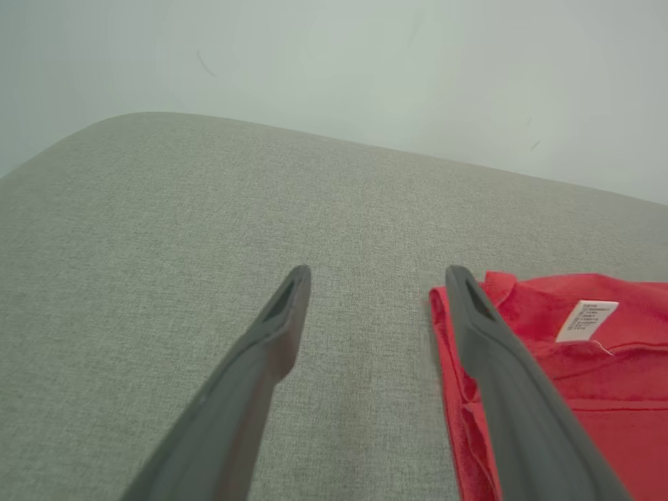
closer to camera: pixel (424, 329) or pixel (252, 398)?
Answer: pixel (252, 398)
What is the true 3D distance from pixel (424, 139) to pixel (483, 115)? [inches] Just the number.
Answer: 4.2
Can you tell how far pixel (424, 139) is from the camera? [inches] Just the number.
Answer: 22.8
What distance separates pixel (351, 129) from the camera? [inches] Just the number.
Answer: 22.8
camera to pixel (61, 79) distance pls
[inches] Just the number.
Answer: 22.5
Tell me the distance from the viewpoint to pixel (433, 143). [inches] Just the number.
Answer: 23.0
Along the viewing direction, how far away is pixel (483, 115)? [inches] Just the number.
Answer: 21.5
